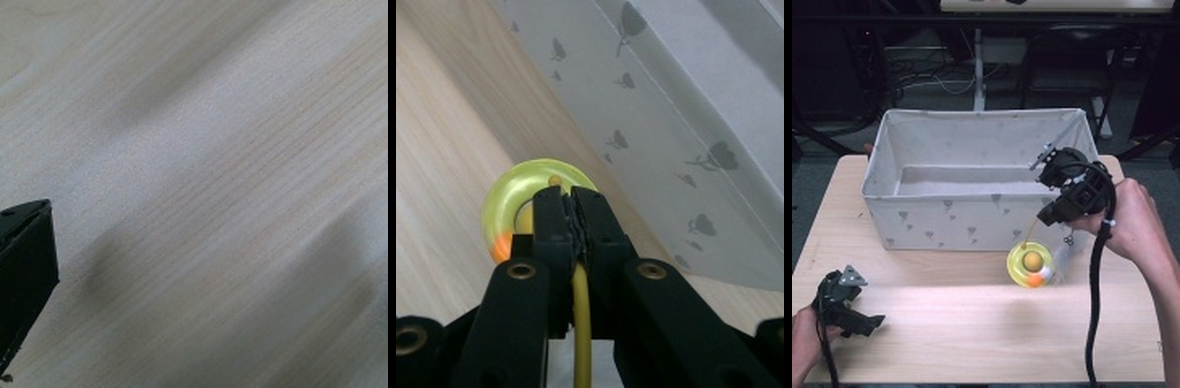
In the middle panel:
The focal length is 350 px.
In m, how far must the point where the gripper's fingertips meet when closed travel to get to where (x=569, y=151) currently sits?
0.282

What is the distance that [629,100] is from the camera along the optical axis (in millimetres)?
260

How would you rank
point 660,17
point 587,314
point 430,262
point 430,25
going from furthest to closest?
point 660,17 > point 430,25 > point 430,262 > point 587,314

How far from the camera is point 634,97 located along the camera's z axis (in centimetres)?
25.1

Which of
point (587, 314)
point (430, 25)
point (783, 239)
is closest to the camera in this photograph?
point (587, 314)

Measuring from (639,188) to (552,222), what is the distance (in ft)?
0.839

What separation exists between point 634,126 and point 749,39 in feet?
0.836

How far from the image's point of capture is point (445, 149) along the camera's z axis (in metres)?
0.364

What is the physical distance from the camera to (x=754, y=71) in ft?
1.427

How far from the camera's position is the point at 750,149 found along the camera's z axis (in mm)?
423

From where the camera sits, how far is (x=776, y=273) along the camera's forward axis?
245 mm

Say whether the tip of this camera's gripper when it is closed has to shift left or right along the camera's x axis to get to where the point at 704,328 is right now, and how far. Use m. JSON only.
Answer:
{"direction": "right", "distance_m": 0.027}

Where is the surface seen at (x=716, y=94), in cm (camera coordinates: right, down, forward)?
(14.1, -11.3, 42.4)

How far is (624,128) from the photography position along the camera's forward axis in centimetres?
29.3

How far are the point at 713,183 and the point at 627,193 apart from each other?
141 mm

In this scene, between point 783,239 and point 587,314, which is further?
point 783,239

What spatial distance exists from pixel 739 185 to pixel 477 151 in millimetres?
260

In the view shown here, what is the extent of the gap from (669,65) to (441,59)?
0.924ft

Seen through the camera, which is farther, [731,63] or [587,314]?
[731,63]

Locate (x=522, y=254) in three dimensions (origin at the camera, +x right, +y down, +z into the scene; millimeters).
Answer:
(-18, 16, 90)

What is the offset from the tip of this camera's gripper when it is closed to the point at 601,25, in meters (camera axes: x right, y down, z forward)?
(0.016, -0.116, 0.119)

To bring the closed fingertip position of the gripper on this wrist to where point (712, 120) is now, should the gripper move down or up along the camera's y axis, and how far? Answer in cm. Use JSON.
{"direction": "up", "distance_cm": 4.7}

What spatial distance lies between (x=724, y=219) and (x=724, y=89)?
0.749 feet

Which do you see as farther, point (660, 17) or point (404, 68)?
point (660, 17)

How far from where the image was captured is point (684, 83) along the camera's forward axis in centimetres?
20.7

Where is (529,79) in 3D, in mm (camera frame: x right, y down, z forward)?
(-69, -129, 391)

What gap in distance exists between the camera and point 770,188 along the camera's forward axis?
0.202 metres
